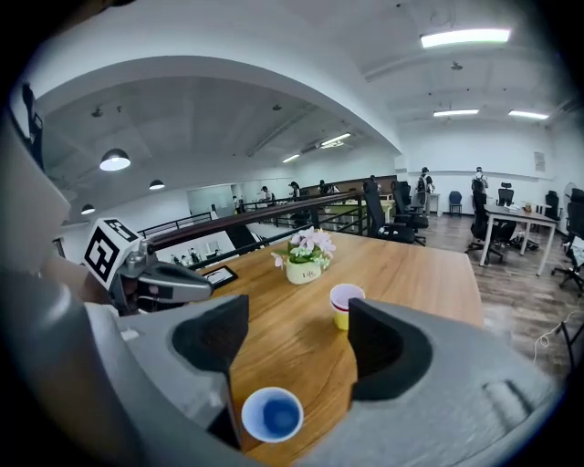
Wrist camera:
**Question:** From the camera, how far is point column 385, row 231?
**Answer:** roughly 1.71 metres

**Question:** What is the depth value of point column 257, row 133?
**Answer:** roughly 4.23 metres

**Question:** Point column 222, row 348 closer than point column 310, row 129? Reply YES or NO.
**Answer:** YES

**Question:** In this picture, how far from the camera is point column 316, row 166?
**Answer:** roughly 6.14 metres

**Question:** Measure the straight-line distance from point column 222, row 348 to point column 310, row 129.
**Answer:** roughly 5.63 metres

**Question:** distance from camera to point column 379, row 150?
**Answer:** roughly 4.40 metres

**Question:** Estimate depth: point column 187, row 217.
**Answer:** roughly 4.83 metres

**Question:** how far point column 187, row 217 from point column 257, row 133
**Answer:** roughly 4.31 metres

